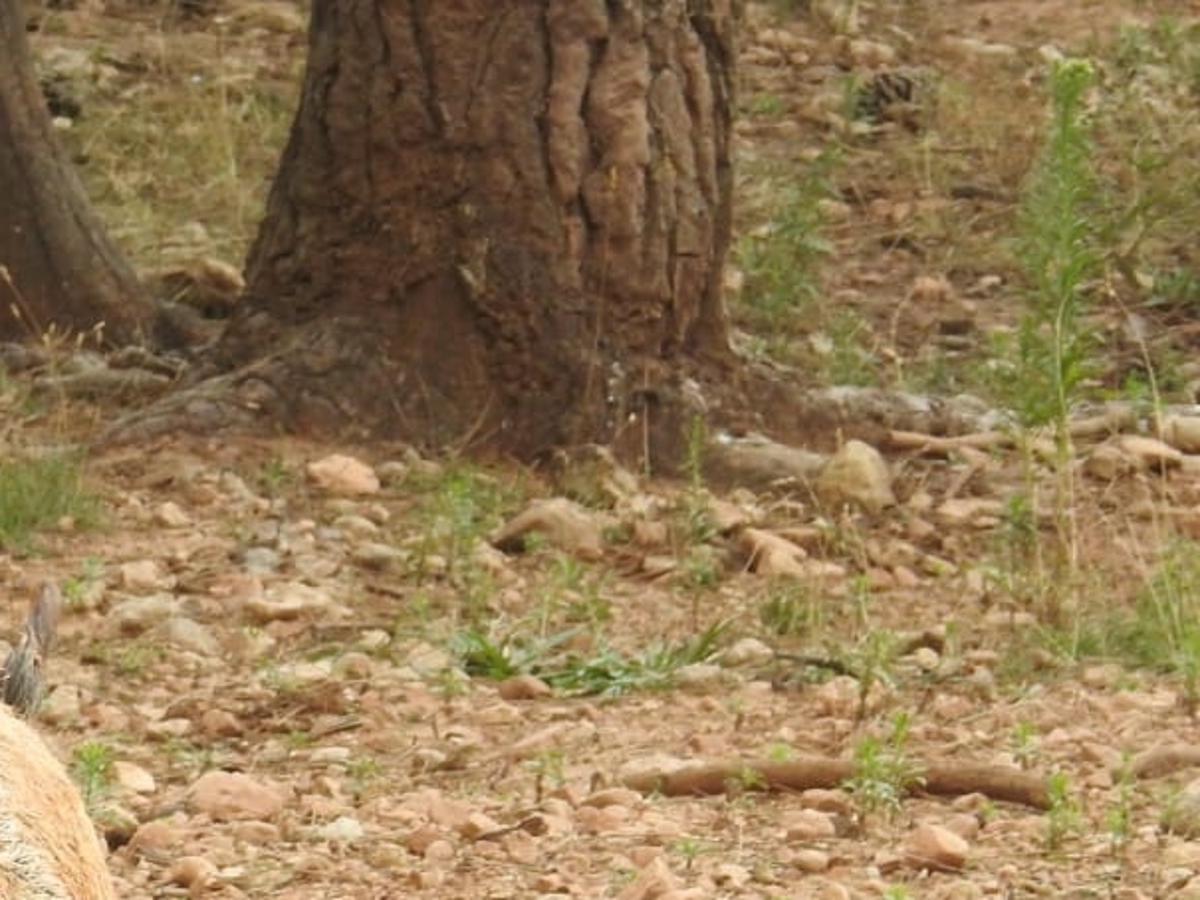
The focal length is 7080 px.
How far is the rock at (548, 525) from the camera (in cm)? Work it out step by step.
Edges: (491, 538), (605, 548)
Actual size ≈ 32.4 cm
Apparent size = √((605 - 491)² + (548 - 538)²) = 114 px
Depth = focal length · actual size / apparent size = 7080 · 32.4 / 114 = 2012.2 cm
